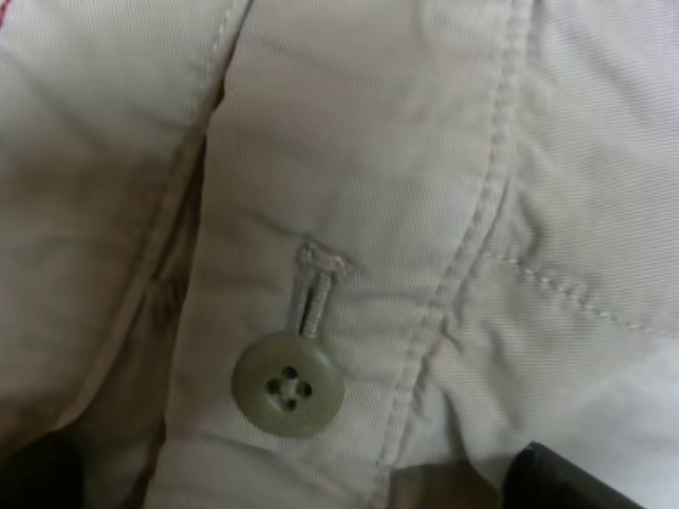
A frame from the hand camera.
to reach the cloth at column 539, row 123 do the jaws go right?
yes
Self-check: in my camera frame, up or down to aim at the cloth?
up
please estimate depth for the cloth
No need to be exact.
around 10 centimetres
